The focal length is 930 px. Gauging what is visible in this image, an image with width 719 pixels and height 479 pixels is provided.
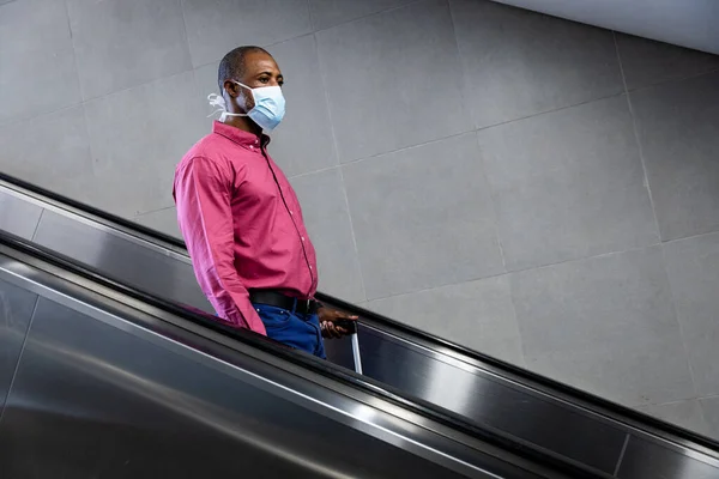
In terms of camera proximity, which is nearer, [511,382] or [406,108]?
[511,382]

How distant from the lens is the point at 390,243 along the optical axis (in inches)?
238

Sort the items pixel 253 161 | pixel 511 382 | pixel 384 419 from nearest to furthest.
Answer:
pixel 384 419 < pixel 253 161 < pixel 511 382

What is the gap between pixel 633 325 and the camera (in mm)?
5586

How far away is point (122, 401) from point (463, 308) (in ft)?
11.6

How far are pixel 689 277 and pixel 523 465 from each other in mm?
3742

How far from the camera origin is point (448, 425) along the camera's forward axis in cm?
227

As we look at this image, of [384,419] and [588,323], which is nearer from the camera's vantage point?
[384,419]

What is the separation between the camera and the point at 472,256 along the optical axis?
19.3 feet

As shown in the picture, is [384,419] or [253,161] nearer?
[384,419]

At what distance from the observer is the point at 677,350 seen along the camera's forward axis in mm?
5492

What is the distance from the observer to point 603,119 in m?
5.71

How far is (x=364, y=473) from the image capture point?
2.29m

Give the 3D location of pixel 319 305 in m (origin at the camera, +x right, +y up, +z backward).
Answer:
(-0.14, -0.23, -3.26)

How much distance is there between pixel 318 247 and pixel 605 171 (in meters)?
1.89

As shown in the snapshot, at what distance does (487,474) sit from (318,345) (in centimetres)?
107

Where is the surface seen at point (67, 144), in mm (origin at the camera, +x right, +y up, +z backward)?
(-2132, 696, -6812)

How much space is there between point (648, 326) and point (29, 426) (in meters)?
3.93

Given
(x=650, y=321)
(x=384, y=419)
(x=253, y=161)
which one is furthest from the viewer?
(x=650, y=321)

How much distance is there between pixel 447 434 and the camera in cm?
226

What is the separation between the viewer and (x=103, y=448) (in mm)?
2574

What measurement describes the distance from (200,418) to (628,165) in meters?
3.88

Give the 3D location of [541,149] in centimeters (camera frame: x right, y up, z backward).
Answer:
(113, 56, -581)
